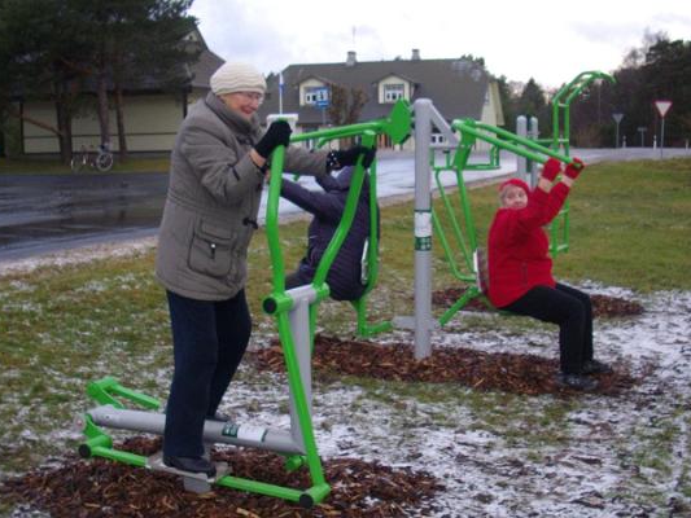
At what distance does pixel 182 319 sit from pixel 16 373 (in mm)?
2181

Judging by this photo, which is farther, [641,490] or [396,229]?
[396,229]

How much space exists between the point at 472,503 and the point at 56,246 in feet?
25.4

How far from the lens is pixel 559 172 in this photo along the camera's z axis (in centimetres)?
494

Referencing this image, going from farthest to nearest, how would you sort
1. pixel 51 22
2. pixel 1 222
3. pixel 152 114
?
1. pixel 152 114
2. pixel 51 22
3. pixel 1 222

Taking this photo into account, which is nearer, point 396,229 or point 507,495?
point 507,495

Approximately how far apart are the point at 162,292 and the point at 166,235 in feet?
13.9

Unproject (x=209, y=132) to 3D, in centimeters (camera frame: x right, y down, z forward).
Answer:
(-49, -46, 333)

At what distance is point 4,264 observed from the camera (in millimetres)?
8476

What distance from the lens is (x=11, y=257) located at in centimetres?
939

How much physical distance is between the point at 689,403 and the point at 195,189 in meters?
3.20

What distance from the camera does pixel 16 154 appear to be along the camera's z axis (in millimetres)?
45701

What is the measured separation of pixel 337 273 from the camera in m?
5.64

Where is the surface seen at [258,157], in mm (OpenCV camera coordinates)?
(-306, -358, 3227)

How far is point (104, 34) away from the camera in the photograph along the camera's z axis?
30960 millimetres

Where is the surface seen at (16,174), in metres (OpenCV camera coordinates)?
(-11.19, -2.89, 31.26)

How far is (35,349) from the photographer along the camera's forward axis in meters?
5.75

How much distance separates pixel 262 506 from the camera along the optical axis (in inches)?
138

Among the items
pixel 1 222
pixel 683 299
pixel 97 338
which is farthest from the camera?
pixel 1 222

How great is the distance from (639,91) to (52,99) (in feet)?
184

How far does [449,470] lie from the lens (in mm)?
4022

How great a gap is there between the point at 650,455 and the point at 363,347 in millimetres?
2414

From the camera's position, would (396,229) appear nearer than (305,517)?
No
